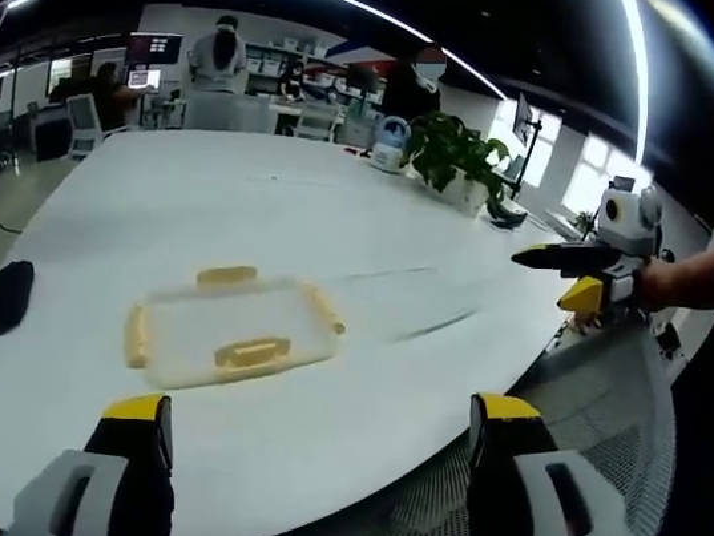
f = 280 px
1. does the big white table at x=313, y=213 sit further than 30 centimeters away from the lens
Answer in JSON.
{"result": true}
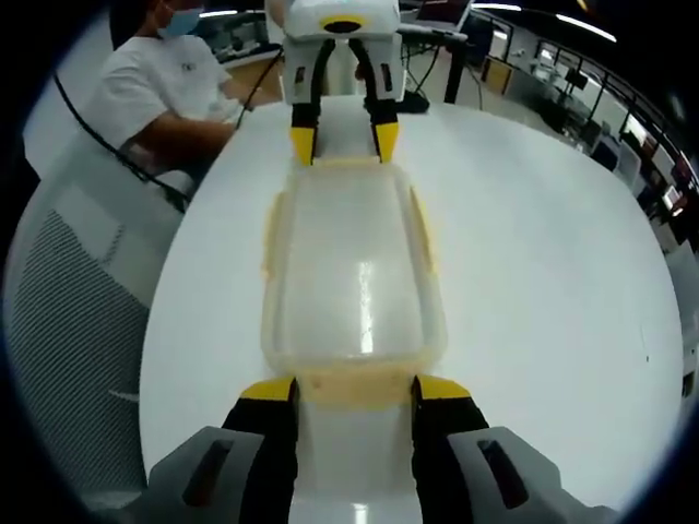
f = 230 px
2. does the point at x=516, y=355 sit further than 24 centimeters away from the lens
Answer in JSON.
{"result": false}
